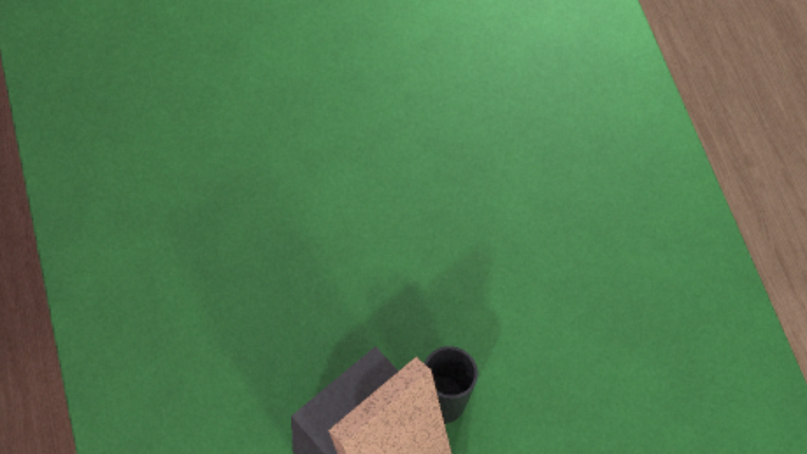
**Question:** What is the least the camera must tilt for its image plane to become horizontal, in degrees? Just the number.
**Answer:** 25

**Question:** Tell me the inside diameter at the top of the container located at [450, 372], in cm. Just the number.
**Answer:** 4

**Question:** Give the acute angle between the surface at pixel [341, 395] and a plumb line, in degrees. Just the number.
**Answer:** 90

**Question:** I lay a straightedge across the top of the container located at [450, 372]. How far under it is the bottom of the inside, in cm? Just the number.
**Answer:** 8

